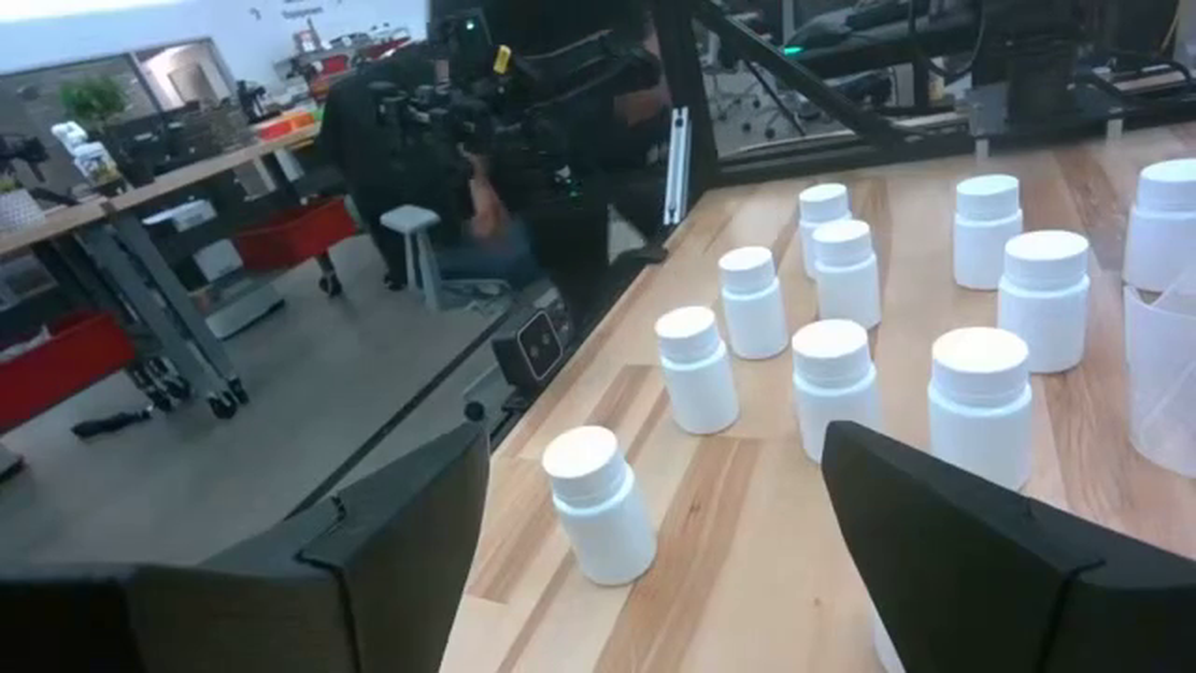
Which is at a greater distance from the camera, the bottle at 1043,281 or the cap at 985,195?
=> The cap.
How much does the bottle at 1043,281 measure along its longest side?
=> 77 mm.
